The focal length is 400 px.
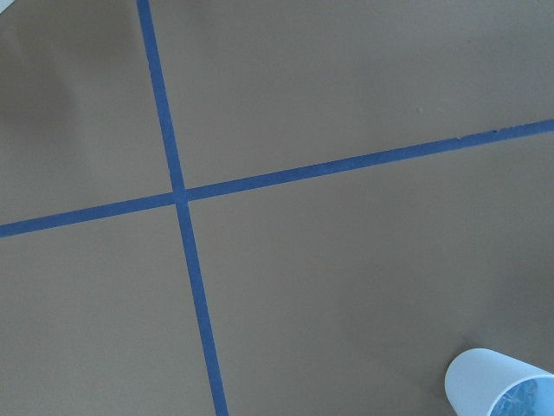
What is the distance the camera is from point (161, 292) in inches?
12.84

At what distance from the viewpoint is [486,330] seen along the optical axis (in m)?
0.331

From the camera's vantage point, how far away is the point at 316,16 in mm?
329

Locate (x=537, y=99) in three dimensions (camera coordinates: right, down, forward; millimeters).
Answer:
(216, -92, 333)

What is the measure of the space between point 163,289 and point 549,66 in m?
0.368

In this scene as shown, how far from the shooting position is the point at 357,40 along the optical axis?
330 millimetres

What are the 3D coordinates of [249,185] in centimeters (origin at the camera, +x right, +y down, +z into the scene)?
(-2.3, -2.1, 32.8)

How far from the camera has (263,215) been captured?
1.076ft

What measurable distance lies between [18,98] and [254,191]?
204mm

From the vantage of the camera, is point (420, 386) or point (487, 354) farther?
point (420, 386)

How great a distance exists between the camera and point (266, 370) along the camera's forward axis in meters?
0.328

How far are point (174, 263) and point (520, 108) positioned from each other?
0.312m

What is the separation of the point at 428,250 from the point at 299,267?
4.20 inches

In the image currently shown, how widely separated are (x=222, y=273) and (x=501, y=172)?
0.244 meters

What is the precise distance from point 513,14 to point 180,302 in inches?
14.32

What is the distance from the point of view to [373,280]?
33.0 cm

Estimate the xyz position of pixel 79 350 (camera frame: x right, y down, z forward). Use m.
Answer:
(-0.160, 0.113, 0.325)

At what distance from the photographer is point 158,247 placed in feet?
1.070

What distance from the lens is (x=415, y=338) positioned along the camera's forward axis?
12.99 inches

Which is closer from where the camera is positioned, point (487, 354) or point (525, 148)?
point (487, 354)

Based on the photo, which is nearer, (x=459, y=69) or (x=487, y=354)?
(x=487, y=354)
